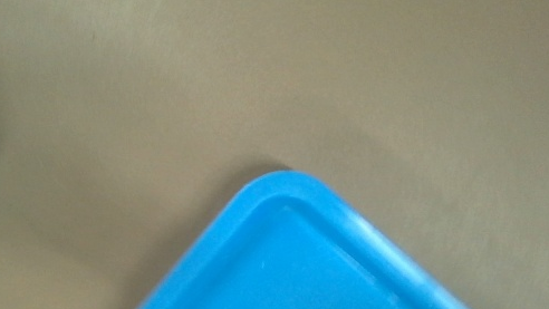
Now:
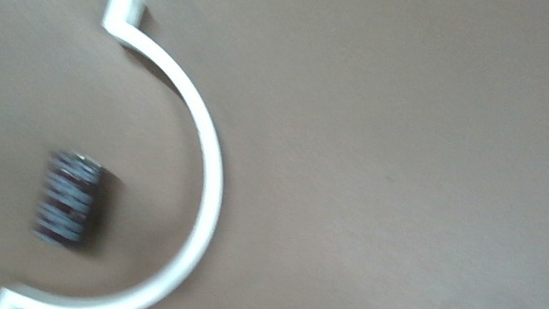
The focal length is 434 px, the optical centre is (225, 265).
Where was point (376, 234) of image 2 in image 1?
[95, 94]
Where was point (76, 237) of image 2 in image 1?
out of view
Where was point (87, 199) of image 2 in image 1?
out of view
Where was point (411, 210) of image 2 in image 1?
[120, 65]
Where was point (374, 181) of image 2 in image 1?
[79, 42]
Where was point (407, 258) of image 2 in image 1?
[129, 113]
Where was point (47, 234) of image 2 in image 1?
out of view
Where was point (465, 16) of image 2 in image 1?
out of view
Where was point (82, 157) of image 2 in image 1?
out of view
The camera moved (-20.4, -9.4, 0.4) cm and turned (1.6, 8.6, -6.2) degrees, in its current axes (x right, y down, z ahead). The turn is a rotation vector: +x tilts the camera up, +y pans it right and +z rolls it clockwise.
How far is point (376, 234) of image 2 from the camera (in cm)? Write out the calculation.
Same point in image 1: (95, 94)
Lens distortion: small
Corrected for the turn = (95, 94) rotated by (-1.6, -8.6, 6.2) degrees = (42, 82)
Parallax in x = 42 − 376 = -334 px
Pixels from centre = 42 − 225 = -183 px
Depth = (focal length × move right − pixels from centre × move ahead) / parallax = (434 × (-20.4) − (-183) × 0.4) / (-334) = (-8853.6 − (-73.2)) / (-334) = -8780.4 / (-334) = 26.3 cm
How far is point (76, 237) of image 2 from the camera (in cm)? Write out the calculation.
Same point in image 1: out of view, so can't triangulate
Depth ≈ 22.9 cm
